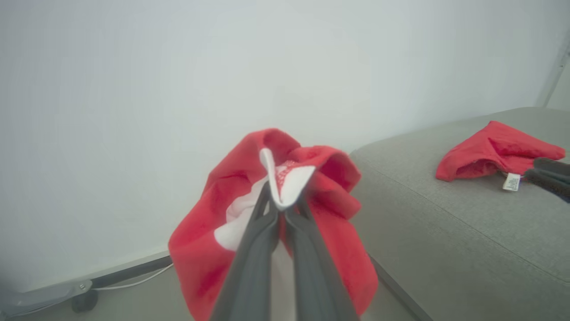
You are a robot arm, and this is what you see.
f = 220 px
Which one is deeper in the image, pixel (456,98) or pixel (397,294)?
pixel (456,98)
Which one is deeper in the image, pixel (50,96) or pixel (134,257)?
pixel (134,257)
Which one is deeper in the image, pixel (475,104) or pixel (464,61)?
pixel (475,104)
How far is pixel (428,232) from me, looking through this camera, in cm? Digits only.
42.5
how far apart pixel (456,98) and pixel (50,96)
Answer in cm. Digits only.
136.9
